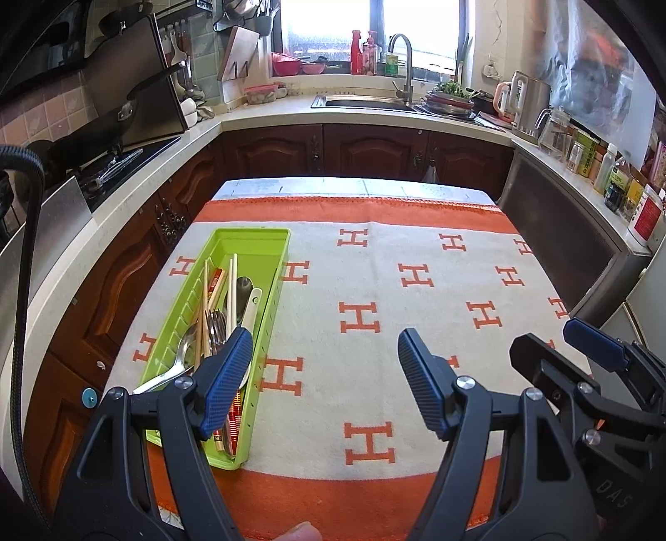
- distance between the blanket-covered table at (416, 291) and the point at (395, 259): 6.9 centimeters
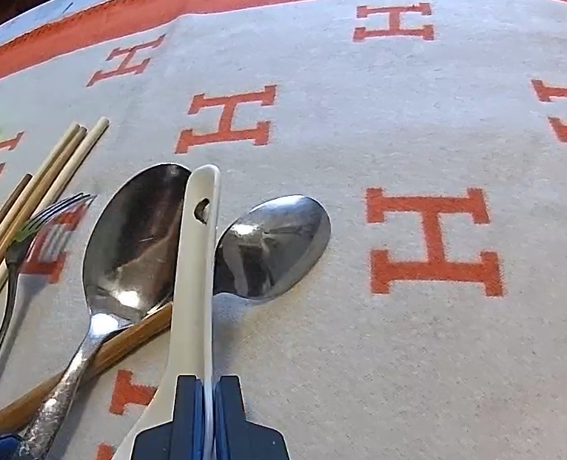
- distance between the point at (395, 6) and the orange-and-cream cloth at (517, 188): 16.8 centimeters
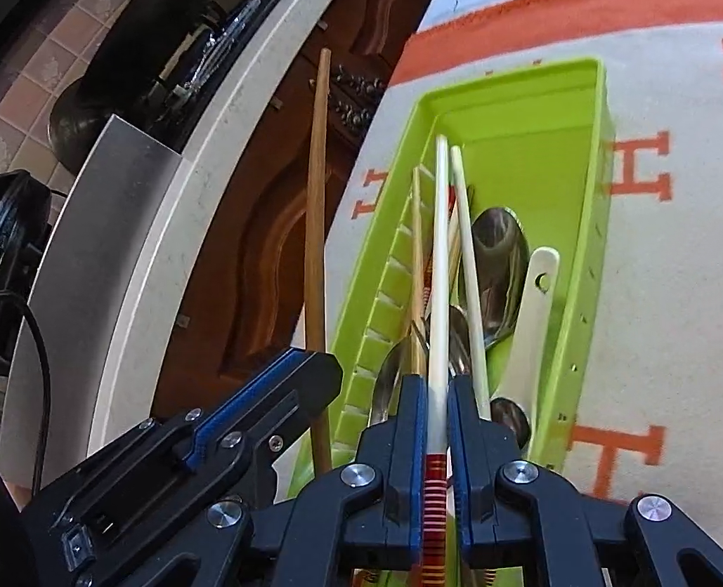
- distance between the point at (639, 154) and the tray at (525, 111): 7.9 centimeters
